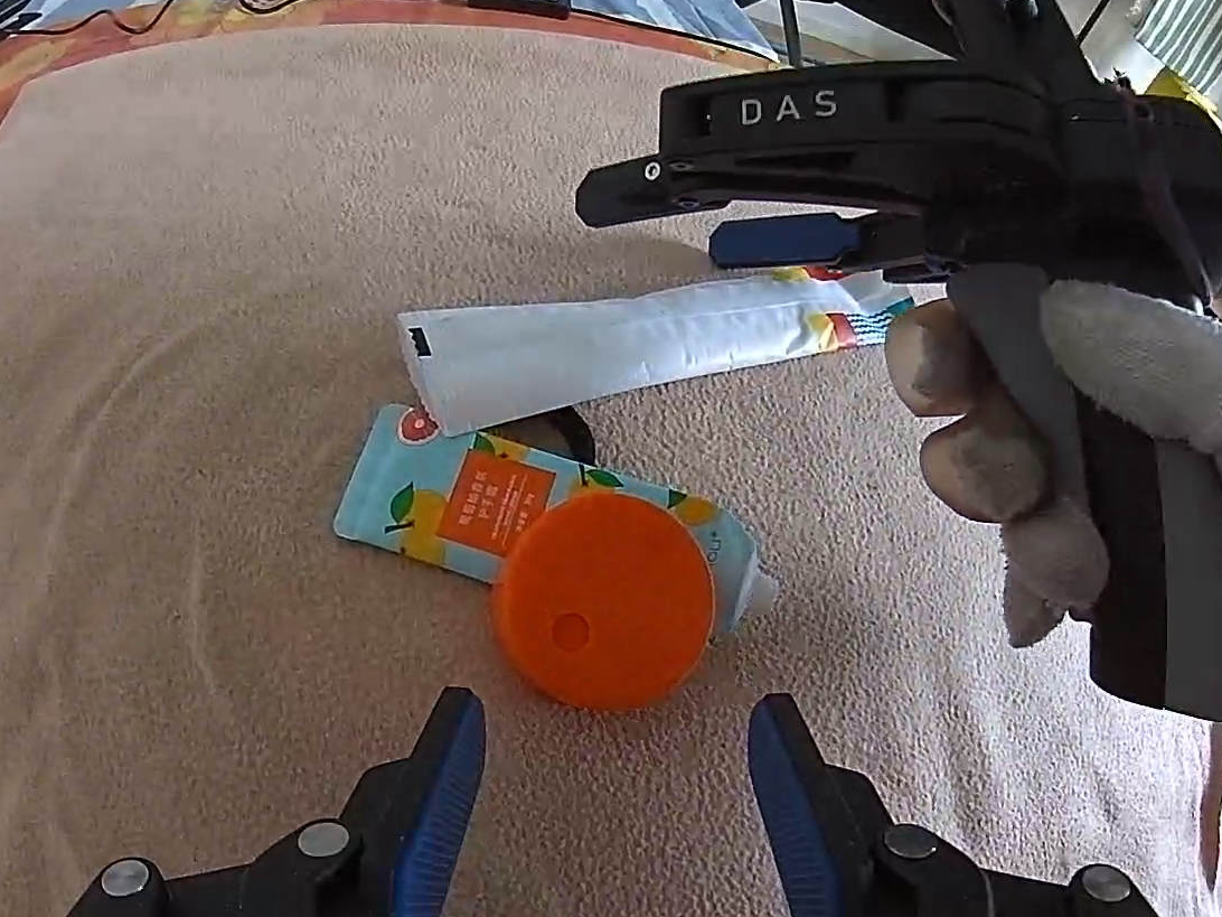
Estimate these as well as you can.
Camera-to-orange round lid located at x=607, y=591 range?
(A) 6.6 cm
(B) 27.7 cm
(C) 13.5 cm
Answer: C
How much distance separates the camera from the beige blanket located at x=78, y=621?
(A) 20.6 cm
(B) 12.4 cm
(C) 4.5 cm
(D) 7.5 cm
Answer: B
How wide is the orange round lid located at x=607, y=591 where the fingers would close on it?
(A) 2.1 cm
(B) 4.4 cm
Answer: B
How far is the orange round lid located at x=607, y=591 from the beige blanket located at x=78, y=621?
(A) 12.4 cm
(B) 5.7 cm
(C) 26.8 cm
Answer: A
